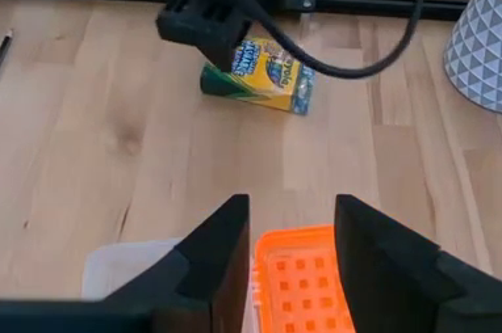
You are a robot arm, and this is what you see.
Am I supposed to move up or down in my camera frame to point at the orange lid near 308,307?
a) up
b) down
b
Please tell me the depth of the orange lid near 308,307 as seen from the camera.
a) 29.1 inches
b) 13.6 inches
b
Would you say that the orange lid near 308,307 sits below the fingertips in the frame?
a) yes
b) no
a
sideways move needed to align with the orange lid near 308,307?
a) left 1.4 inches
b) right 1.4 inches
b
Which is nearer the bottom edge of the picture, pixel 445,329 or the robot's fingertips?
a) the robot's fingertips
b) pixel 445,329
b
